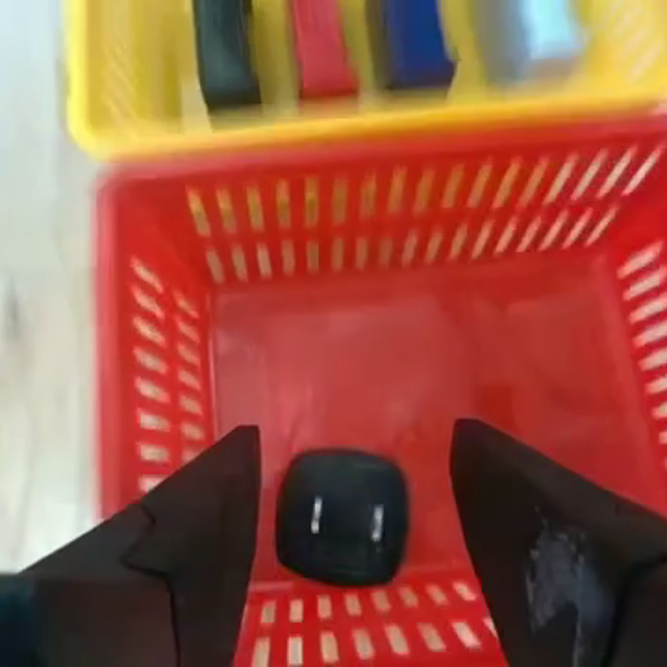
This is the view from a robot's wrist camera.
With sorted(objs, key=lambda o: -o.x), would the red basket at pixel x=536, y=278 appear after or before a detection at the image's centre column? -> before
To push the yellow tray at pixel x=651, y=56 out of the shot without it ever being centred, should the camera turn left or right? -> left
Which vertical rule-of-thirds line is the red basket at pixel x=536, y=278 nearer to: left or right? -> right
